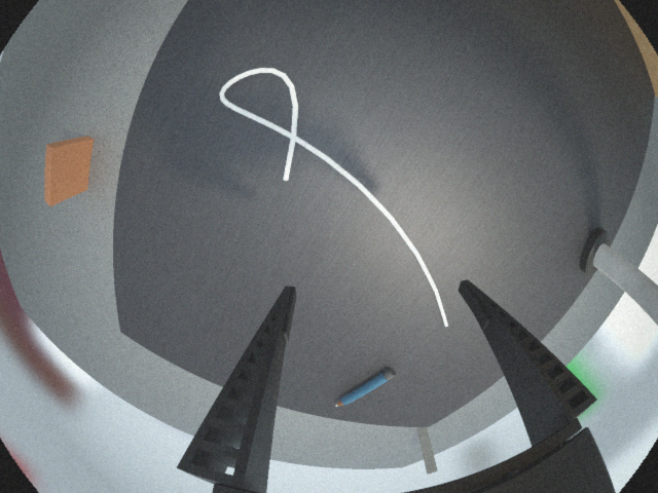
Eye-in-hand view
Between the marker at (367, 386) and the spot at pixel (150, 53), the one closer to the camera is the marker at (367, 386).
The depth at the spot at pixel (214, 216) is 211 millimetres.
Along the camera's viewing axis, the spot at pixel (466, 228) is 220 millimetres out.
